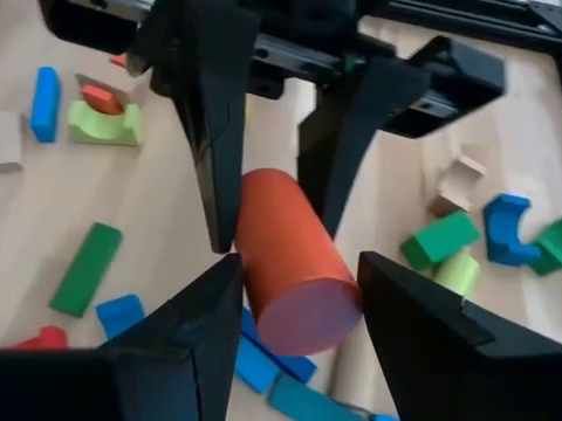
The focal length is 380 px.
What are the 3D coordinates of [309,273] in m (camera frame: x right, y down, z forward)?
(0.007, 0.015, 0.093)

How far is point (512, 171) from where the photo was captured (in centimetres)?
43.0

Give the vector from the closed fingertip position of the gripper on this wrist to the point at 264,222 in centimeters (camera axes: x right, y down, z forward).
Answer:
(-0.9, -1.4, 0.3)

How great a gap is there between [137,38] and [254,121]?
256mm

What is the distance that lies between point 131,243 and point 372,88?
0.840ft

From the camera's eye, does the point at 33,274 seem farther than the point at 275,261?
Yes

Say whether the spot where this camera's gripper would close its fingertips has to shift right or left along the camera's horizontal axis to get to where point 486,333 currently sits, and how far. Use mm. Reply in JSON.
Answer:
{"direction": "right", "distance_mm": 29}

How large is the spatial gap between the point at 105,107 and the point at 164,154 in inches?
2.82

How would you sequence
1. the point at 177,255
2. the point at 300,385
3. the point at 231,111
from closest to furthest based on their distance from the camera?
1. the point at 231,111
2. the point at 300,385
3. the point at 177,255

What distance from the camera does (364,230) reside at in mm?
366

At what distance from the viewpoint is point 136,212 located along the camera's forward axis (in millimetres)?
337

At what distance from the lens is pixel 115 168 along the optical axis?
1.160ft

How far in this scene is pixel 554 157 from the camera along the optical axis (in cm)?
44.9

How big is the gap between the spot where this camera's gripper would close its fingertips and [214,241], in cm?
3.2

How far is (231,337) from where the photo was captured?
0.296ft

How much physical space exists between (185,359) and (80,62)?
0.449m

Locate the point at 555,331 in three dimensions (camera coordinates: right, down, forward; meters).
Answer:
(0.242, 0.107, 0.349)

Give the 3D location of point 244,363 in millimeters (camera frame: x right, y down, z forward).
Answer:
(-28, 113, 281)

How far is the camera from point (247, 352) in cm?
28.5

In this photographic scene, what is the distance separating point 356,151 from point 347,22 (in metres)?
0.050

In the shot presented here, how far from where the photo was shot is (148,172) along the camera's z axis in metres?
0.358

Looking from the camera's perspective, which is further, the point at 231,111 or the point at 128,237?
the point at 128,237

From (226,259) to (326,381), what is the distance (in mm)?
237

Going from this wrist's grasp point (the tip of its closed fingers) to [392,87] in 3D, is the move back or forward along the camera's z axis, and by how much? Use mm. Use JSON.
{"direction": "forward", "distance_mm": 32}

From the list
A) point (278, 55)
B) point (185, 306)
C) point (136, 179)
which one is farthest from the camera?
point (136, 179)

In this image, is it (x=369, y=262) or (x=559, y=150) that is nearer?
(x=369, y=262)

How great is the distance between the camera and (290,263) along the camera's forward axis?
96mm
